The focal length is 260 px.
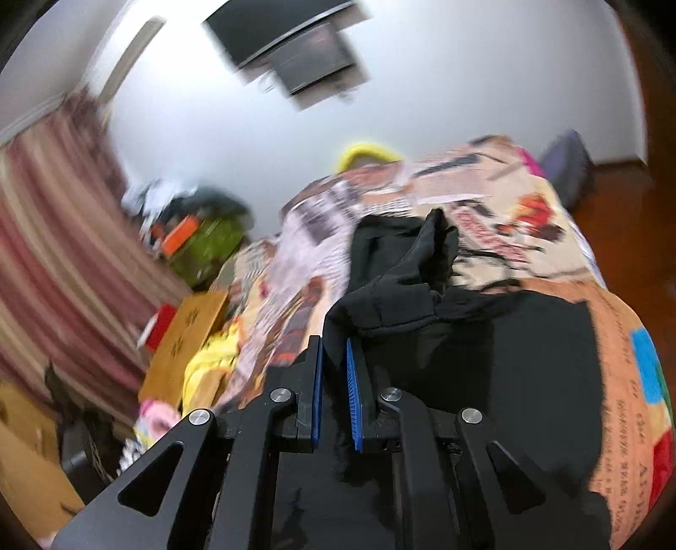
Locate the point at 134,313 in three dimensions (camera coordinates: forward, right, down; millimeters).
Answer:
(1435, -1362, 237)

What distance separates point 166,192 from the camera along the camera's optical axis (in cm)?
145.4

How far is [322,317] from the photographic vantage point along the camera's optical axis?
57.2 cm

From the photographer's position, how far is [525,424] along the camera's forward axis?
0.162m

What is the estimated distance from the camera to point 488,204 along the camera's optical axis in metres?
0.522

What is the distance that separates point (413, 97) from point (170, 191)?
5.192ft

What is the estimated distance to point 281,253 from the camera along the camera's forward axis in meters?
0.731

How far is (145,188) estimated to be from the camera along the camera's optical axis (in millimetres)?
1702

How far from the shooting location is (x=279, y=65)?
3.229ft

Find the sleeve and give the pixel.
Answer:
(390, 297)

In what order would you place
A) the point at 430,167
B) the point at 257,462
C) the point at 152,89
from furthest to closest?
the point at 152,89, the point at 430,167, the point at 257,462

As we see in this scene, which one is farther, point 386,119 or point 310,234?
point 386,119

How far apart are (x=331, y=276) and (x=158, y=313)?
1.074m

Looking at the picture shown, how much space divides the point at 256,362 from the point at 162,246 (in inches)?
49.01

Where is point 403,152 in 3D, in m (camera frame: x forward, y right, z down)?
(1.290, 0.409, -0.706)

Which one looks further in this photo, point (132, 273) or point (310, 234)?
point (132, 273)

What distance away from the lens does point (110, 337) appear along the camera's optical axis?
3.873ft

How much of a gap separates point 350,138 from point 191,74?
1122 mm
